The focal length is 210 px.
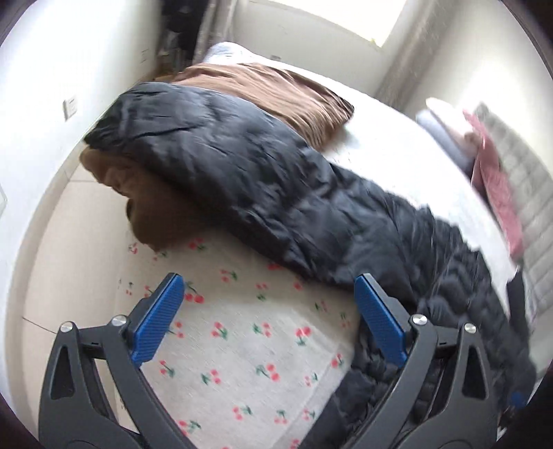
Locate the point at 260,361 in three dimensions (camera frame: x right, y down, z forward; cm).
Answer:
(-0.6, 10.0, 12.8)

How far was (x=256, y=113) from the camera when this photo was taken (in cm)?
19.4

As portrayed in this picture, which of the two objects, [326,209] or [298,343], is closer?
[298,343]

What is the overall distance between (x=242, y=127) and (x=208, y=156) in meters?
0.051

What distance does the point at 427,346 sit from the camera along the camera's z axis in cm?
4.7

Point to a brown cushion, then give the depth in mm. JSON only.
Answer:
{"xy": [276, 93], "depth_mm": 347}

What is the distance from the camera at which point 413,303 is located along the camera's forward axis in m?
0.167

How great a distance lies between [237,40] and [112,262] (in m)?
1.822

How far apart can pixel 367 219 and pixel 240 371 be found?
17.9cm

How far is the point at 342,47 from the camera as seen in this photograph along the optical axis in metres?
1.324

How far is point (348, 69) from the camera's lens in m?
1.497

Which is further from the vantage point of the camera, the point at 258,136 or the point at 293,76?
the point at 293,76

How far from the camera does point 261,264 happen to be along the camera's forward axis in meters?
0.173

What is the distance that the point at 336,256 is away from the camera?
173 mm

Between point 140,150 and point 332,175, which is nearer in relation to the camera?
point 140,150

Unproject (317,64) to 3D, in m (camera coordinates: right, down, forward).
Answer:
(0.430, -1.367, 1.463)

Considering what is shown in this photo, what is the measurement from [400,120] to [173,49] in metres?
1.620

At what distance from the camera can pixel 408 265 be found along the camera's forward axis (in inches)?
7.08
